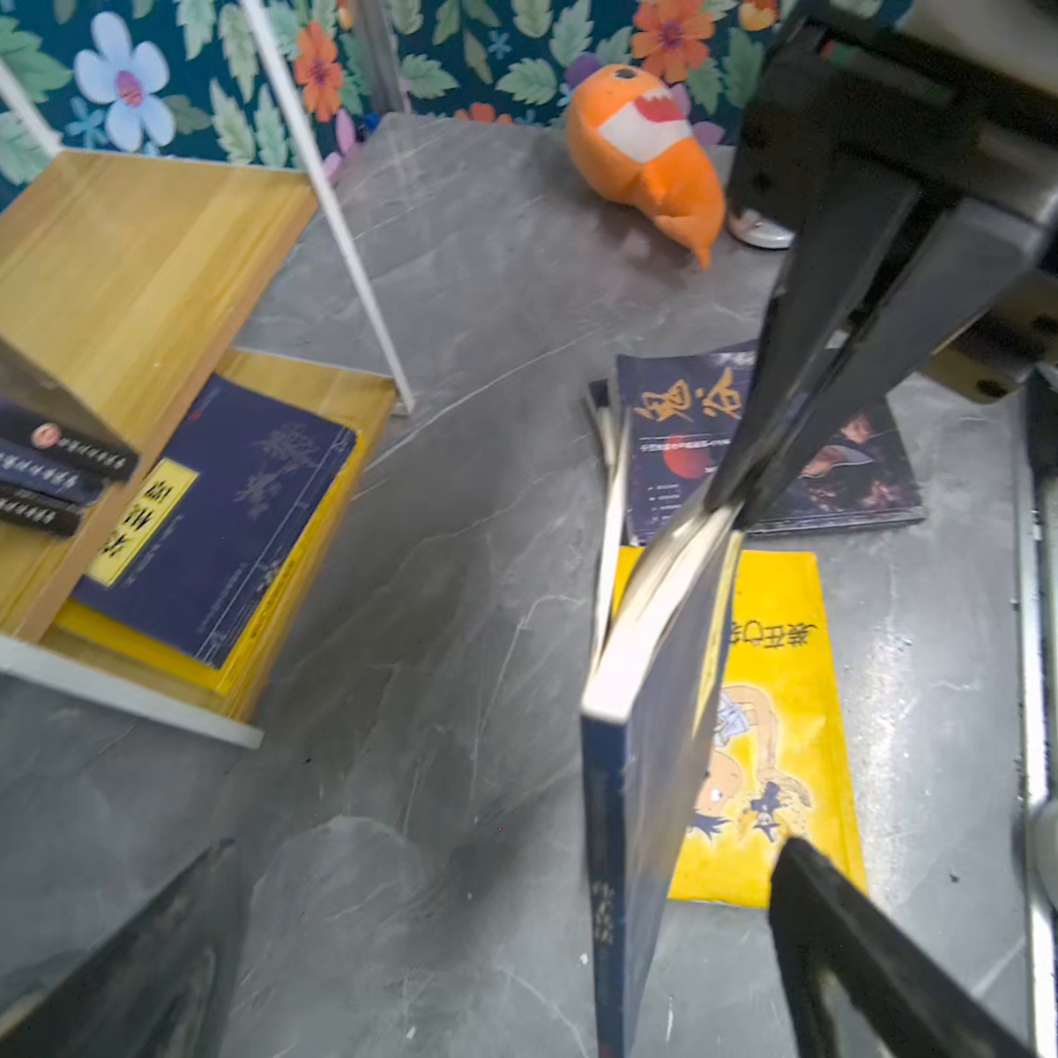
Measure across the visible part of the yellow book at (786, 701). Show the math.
Actual span: about 20.9 cm
Endpoints: (766, 905), (802, 553)
Apparent span = sqrt((802 - 766)^2 + (905 - 553)^2) = 354 px
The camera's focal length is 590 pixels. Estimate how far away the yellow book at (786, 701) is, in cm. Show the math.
Distance = focal length * actual span / apparent span = 590 * 20.9 / 354 = 34.8 cm
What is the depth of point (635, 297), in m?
0.57
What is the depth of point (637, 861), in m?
0.14
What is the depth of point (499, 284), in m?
0.60
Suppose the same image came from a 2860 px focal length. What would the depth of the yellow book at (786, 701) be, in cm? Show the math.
Distance = focal length * actual span / apparent span = 2860 * 20.9 / 354 = 168.9 cm
